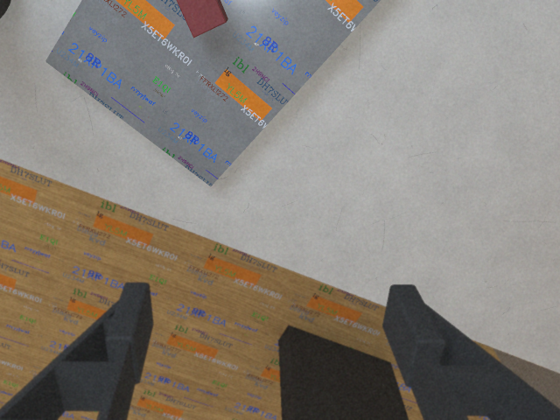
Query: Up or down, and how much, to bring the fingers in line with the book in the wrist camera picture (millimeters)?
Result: About 18mm up.
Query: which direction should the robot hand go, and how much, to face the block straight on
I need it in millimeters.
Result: 34mm to the left and 62mm up.
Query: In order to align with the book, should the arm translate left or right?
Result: Left, I think.
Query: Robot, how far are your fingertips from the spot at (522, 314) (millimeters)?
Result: About 442mm.
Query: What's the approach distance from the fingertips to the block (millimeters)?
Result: 232mm or so.
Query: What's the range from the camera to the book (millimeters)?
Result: Somewhere near 360mm.
